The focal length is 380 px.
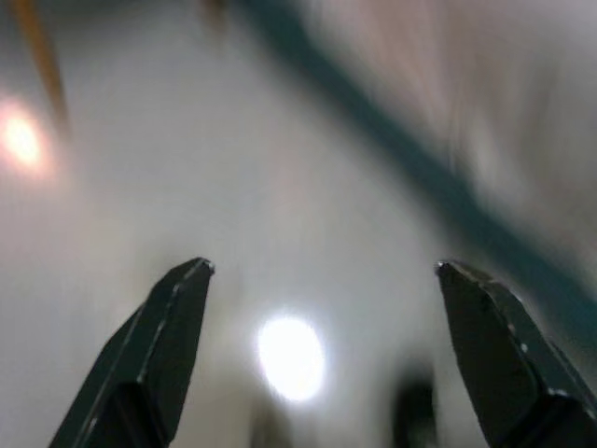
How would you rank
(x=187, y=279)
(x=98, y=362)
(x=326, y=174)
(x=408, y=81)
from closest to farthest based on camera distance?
(x=98, y=362) → (x=187, y=279) → (x=408, y=81) → (x=326, y=174)

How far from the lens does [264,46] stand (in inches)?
33.36

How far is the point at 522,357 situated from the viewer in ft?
0.230

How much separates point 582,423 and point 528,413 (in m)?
0.014

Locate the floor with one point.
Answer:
[187, 167]

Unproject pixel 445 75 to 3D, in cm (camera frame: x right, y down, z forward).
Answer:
(18.3, -18.6, 47.6)

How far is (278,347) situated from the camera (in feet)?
2.048

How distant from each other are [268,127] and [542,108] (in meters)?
0.532

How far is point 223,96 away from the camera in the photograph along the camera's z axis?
824 millimetres

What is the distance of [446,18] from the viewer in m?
0.427

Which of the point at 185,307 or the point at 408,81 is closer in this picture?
the point at 185,307

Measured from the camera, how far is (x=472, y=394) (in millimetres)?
88

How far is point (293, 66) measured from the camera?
2.744ft

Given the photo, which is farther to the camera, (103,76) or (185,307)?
(103,76)

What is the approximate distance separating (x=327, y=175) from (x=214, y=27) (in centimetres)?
43.1

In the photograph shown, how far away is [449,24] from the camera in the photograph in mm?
430

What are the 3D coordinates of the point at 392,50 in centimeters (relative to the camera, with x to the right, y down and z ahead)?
(12.5, -23.5, 51.8)

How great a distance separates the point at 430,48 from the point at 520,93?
12.1 centimetres
